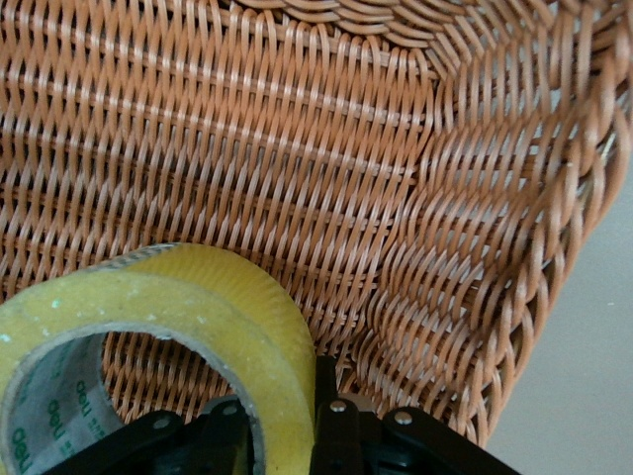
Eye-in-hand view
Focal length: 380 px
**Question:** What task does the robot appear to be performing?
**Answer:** The robot appears to be picking up or putting down a roll of tape at a wicker basket.

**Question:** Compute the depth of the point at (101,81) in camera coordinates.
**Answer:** 153 millimetres.

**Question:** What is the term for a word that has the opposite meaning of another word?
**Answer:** An antonym

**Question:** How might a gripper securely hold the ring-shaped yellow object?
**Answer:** Pinch its wall from both sides

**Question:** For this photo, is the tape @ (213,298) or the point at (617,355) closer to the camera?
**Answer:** The tape @ (213,298).

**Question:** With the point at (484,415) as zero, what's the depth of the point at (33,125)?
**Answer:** 39 millimetres.

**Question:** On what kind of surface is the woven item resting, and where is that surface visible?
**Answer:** A plain grey surface, visible at the right

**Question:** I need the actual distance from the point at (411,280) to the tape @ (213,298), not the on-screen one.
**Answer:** 85 millimetres.

